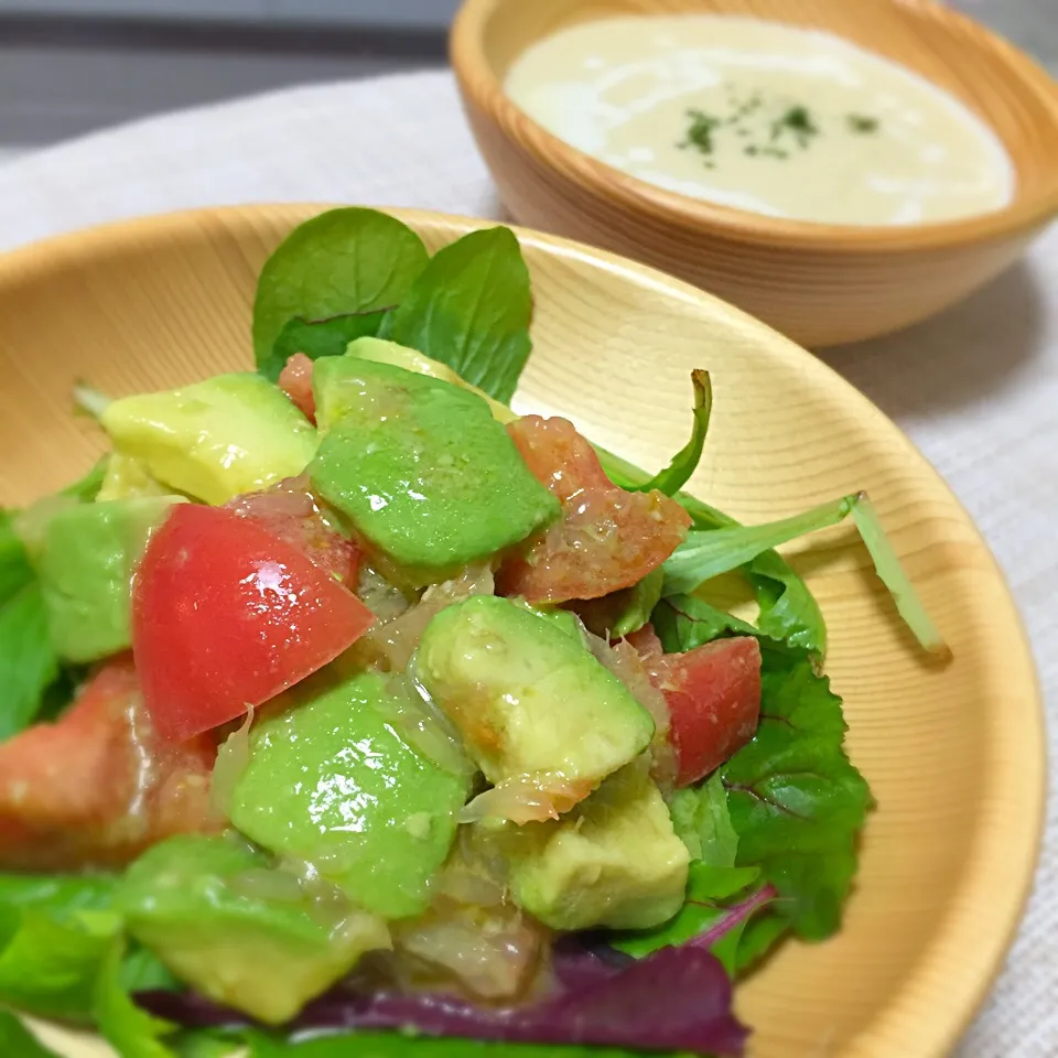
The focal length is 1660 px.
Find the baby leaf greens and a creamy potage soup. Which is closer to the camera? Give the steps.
Baby leaf greens: pixel (787, 774), depth ≈ 22.6 cm
Creamy potage soup: pixel (762, 120), depth ≈ 37.6 cm
Depths: 22.6 < 37.6
Answer: baby leaf greens
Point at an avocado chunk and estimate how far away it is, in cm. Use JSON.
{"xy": [240, 925], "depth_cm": 19.3}
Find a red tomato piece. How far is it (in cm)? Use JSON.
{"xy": [229, 618], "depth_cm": 20.9}
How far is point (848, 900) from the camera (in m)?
0.217
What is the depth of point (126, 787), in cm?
21.2
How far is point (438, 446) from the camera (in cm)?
22.6
